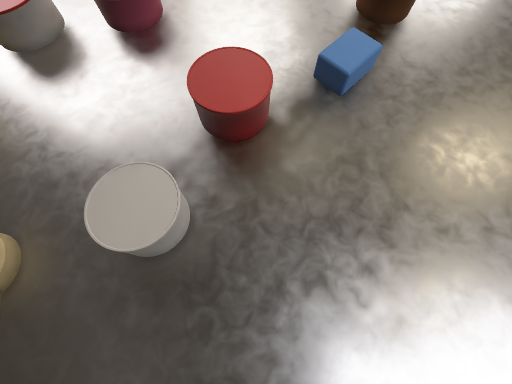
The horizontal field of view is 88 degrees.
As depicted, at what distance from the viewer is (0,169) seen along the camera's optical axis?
869mm

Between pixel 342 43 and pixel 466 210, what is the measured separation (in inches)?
26.89

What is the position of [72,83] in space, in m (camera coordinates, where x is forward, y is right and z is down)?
(1.004, -0.701, -0.415)

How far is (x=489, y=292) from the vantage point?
721 mm

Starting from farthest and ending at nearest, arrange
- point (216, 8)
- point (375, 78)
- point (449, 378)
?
1. point (216, 8)
2. point (375, 78)
3. point (449, 378)

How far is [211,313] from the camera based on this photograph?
70.5cm

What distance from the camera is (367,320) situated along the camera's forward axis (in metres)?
0.70

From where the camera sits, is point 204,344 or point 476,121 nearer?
point 204,344

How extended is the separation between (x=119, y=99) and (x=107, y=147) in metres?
0.21

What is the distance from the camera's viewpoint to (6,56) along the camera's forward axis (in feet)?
3.47

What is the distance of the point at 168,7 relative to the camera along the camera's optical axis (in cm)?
116.4

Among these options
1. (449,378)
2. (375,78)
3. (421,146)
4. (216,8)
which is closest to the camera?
(449,378)

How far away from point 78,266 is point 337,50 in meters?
1.07

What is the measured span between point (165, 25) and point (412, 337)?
4.644 ft

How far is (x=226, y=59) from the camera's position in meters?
0.83

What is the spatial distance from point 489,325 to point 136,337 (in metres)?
0.93

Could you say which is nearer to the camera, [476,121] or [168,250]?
[168,250]

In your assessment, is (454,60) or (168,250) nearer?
(168,250)

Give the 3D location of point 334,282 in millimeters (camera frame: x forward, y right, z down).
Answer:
(733, 219, 252)

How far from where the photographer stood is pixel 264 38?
1.09 m

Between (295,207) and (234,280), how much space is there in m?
0.28

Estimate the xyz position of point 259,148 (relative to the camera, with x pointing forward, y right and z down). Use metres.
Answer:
(0.894, 0.012, -0.148)

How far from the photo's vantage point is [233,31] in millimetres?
1106
